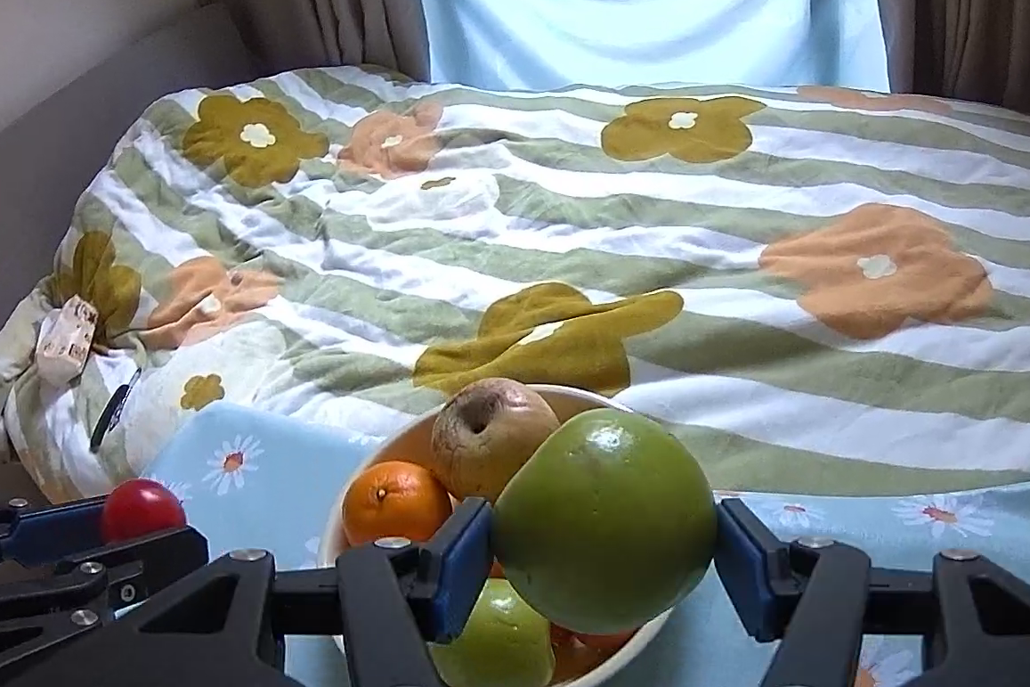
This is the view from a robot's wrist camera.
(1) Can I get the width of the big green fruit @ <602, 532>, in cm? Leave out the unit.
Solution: 4.5
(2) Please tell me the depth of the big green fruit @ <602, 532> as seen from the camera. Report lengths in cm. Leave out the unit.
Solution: 11.9
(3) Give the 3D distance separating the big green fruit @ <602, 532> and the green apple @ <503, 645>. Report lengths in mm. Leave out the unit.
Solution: 154
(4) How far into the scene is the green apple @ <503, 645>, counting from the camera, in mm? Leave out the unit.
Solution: 244
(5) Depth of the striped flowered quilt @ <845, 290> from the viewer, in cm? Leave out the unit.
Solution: 72.0
